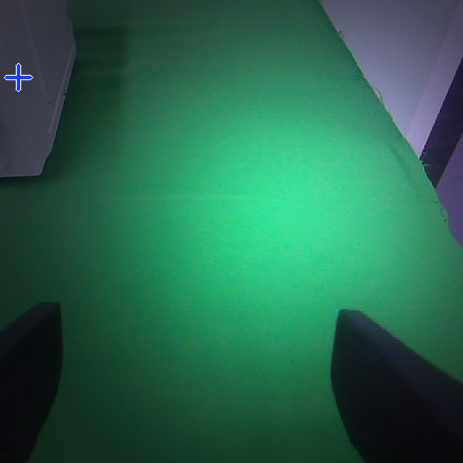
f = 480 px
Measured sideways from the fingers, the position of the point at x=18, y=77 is 17 cm to the left.
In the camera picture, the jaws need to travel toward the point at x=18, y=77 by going up.
